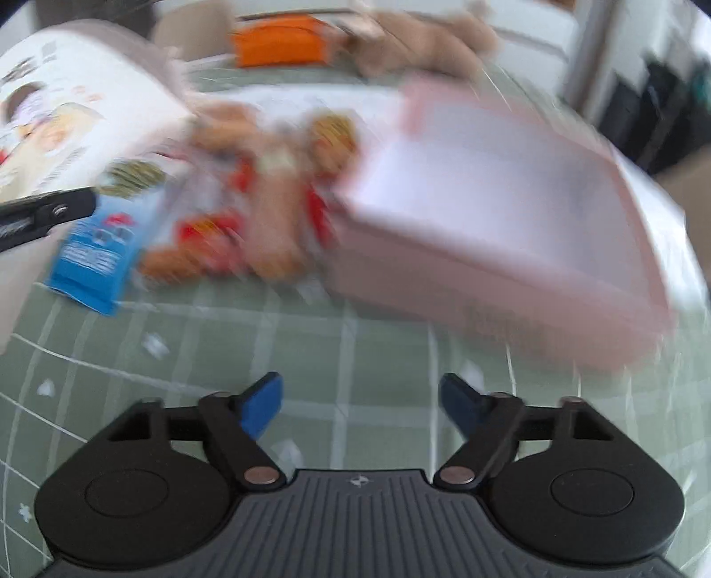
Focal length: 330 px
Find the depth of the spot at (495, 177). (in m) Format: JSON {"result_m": 0.262}
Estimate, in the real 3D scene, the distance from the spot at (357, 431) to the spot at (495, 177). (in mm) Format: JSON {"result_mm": 236}
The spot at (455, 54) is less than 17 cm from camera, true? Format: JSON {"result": false}
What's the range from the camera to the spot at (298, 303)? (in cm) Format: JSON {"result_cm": 19.3}
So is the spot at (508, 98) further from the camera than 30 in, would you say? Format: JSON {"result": false}
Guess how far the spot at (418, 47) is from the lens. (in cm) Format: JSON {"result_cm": 34.2}
